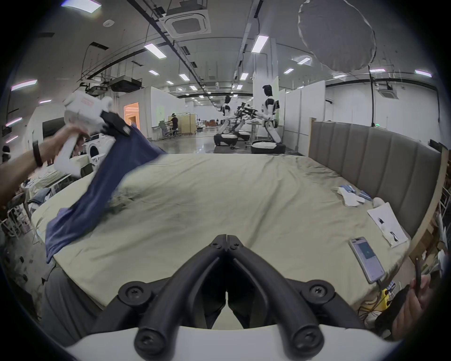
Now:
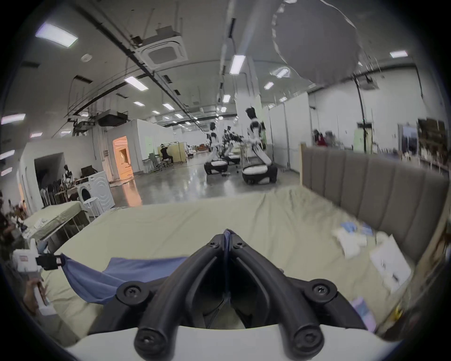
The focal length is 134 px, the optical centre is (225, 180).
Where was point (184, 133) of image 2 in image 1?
[196, 107]
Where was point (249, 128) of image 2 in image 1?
[264, 104]
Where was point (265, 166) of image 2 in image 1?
[274, 143]
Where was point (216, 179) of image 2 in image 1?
[224, 151]
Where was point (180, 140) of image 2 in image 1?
[192, 112]
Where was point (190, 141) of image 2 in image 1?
[201, 115]
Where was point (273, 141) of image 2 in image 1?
[285, 123]
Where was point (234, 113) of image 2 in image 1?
[249, 93]
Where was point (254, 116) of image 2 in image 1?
[270, 94]
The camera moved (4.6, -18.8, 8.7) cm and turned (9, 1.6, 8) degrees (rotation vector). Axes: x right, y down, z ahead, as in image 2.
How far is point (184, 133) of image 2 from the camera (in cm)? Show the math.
In image 1: (196, 107)
Lens distortion: too large to triangulate
Estimated depth ≈ 759.4 cm
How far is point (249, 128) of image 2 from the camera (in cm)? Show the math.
In image 1: (264, 104)
Lens distortion: too large to triangulate
Estimated depth ≈ 247.3 cm
